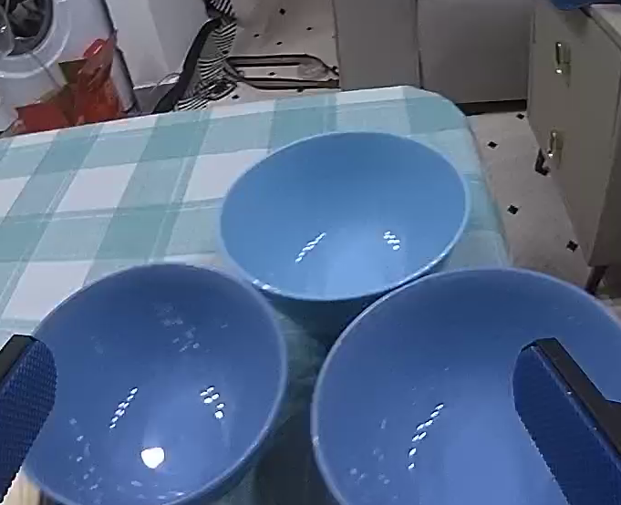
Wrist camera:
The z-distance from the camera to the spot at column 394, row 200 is 42.0 centimetres.
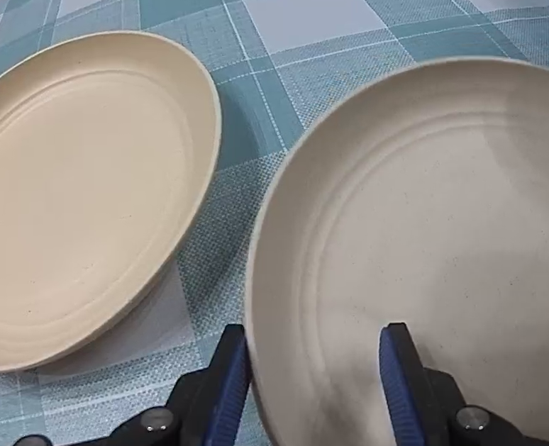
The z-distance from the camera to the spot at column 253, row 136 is 21.3 centimetres.
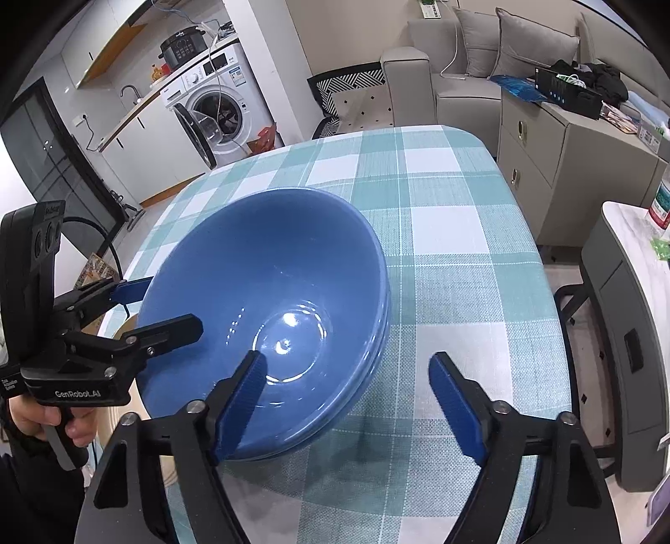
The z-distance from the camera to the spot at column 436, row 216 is 26.3 centimetres.
